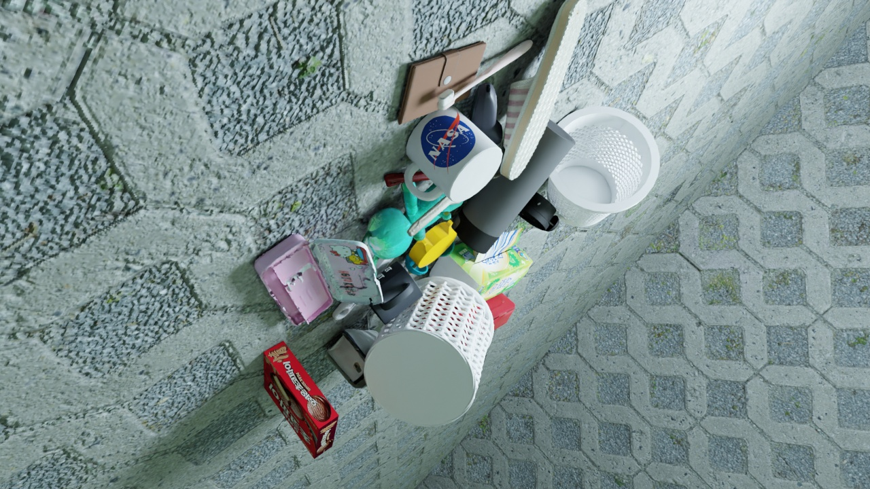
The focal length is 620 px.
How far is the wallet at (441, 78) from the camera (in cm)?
75.4
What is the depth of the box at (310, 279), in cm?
85.9
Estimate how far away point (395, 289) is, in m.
0.952
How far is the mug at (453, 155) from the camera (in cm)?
81.9
